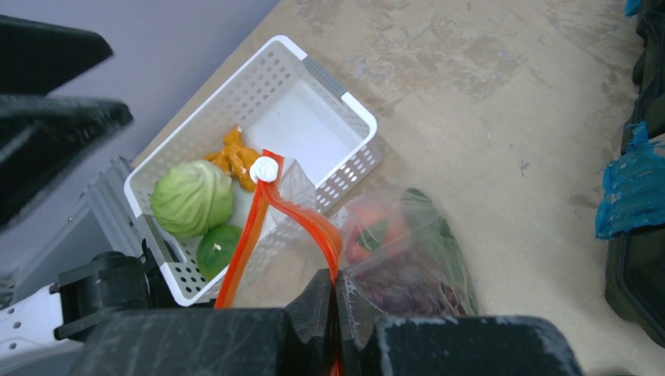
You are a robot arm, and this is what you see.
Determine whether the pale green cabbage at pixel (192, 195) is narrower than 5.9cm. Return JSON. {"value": false}
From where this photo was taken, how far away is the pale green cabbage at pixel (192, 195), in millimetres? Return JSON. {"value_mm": 396}
